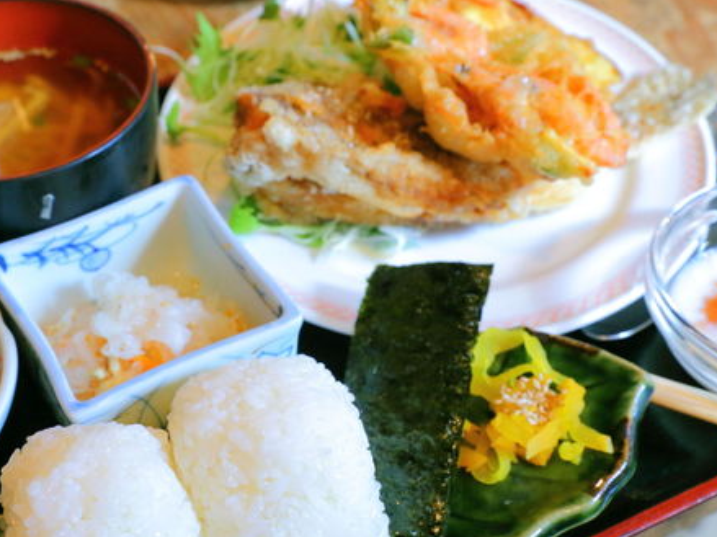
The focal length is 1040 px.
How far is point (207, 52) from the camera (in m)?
0.499
